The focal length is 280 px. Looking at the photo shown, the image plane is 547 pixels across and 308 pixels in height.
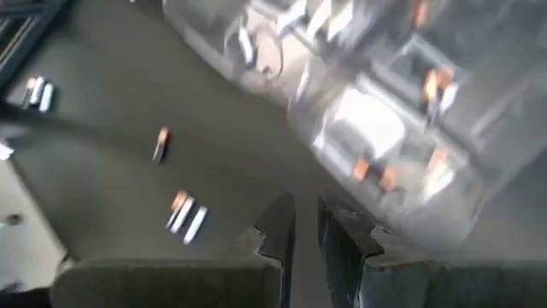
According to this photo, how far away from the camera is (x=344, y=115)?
32.1 cm

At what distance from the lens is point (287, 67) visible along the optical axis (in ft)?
1.133

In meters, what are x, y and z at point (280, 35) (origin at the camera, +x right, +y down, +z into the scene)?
(0.008, -0.153, 0.352)

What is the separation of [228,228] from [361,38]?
0.279 meters

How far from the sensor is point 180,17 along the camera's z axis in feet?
1.317

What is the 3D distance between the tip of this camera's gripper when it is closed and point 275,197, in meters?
0.233

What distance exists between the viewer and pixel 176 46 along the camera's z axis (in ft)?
1.310

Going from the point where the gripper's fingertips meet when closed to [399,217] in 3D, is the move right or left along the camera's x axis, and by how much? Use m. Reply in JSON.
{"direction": "right", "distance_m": 0.125}

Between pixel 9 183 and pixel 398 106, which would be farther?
pixel 9 183

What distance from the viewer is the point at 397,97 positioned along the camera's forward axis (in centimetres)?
30.9

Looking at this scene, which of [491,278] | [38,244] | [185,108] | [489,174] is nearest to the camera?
[491,278]

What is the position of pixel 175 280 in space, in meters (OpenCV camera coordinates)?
(-0.013, 0.016, 0.037)

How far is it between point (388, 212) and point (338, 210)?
0.245 meters

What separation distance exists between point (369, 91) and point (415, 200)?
0.129 meters

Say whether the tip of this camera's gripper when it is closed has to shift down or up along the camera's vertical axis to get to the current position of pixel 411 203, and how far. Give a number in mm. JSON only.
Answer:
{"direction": "down", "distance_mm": 32}

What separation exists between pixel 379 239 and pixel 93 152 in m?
0.472

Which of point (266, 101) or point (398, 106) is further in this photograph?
point (266, 101)

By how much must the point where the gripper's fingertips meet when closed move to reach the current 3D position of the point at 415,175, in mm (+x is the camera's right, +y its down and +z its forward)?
(142, 3, 189)

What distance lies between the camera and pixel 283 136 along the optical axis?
1.127 feet

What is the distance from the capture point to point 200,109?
1.245 ft

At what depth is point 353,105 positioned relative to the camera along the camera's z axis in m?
0.319

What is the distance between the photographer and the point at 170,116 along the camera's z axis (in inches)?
15.44

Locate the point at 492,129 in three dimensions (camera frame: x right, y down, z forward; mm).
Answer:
(224, -27, 281)

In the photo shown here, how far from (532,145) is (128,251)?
1.642ft

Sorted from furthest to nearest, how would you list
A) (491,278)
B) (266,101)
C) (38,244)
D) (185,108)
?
(38,244) → (185,108) → (266,101) → (491,278)

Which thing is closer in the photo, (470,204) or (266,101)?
(470,204)

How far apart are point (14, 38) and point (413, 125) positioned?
64.1cm
